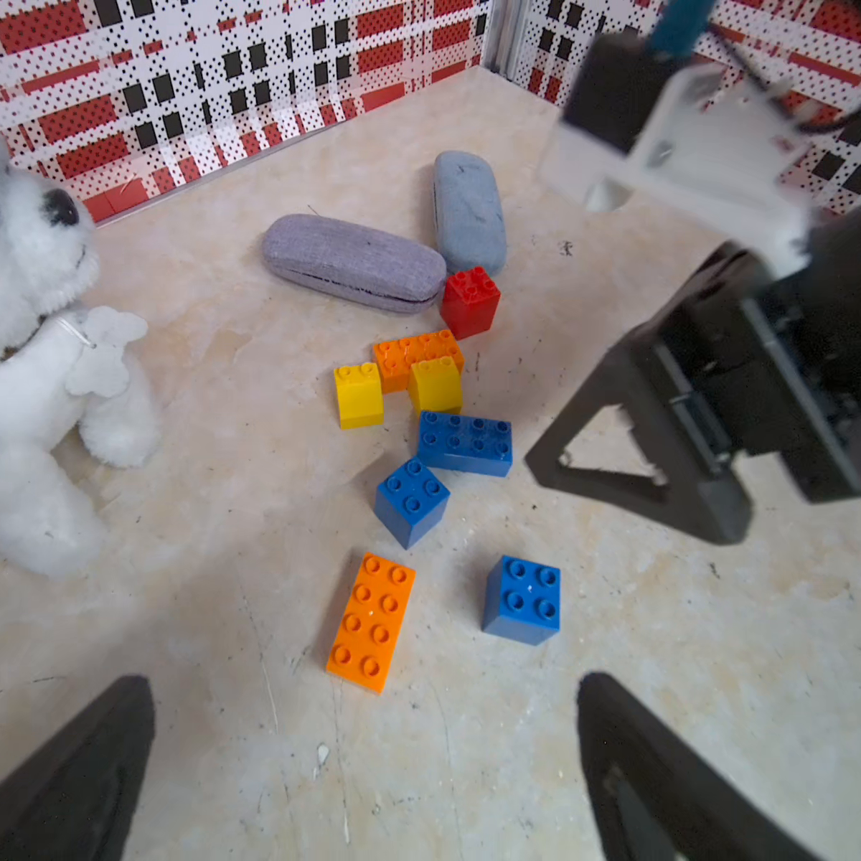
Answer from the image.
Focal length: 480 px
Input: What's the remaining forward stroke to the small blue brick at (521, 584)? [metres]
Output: about 0.134 metres
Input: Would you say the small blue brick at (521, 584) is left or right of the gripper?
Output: right
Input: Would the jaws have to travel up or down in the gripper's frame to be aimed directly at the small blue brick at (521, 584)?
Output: down
